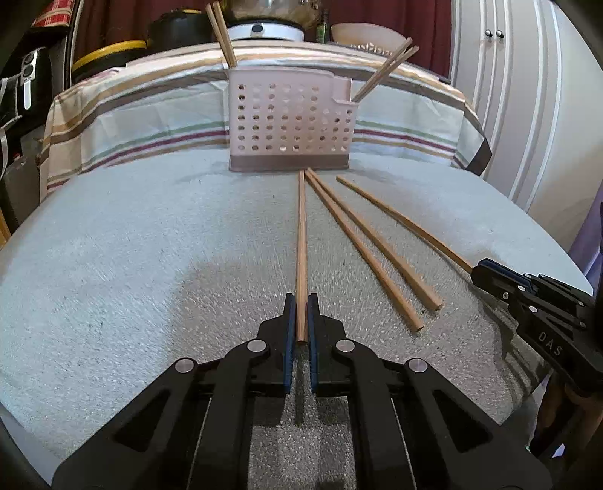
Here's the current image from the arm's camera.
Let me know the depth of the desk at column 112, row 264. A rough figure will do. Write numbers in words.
fifteen centimetres
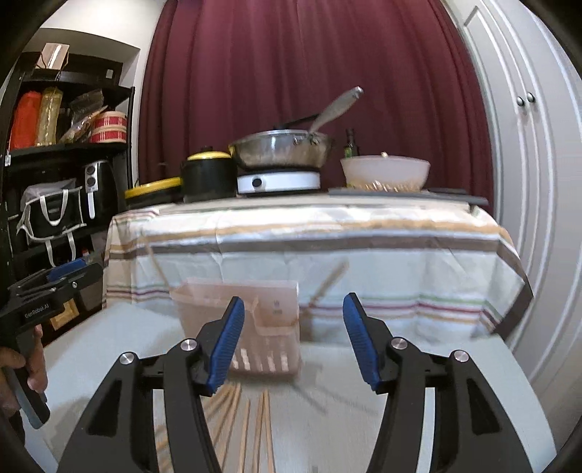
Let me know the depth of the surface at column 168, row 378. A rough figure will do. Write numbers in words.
six centimetres
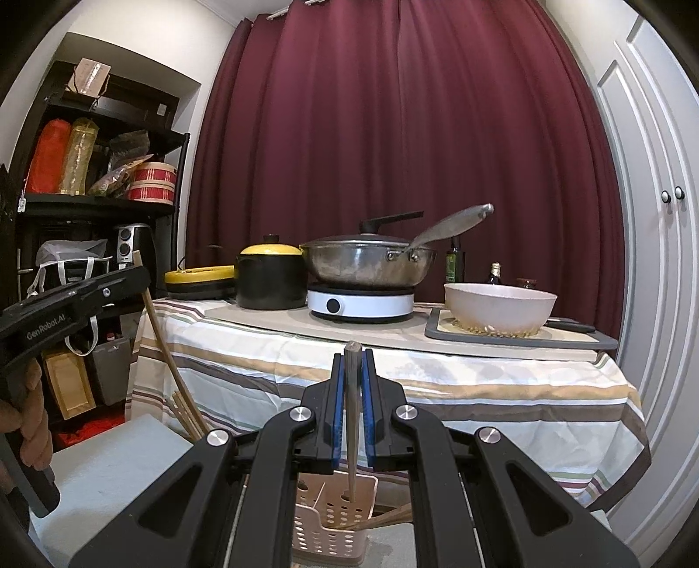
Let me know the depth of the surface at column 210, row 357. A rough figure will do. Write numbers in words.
fifty-one centimetres
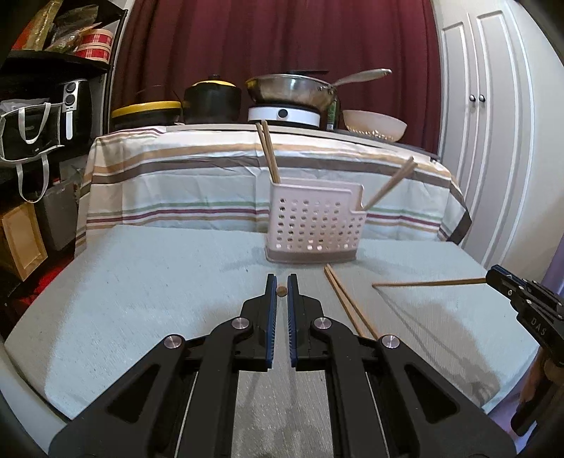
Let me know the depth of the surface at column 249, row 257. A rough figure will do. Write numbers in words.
forty-one centimetres
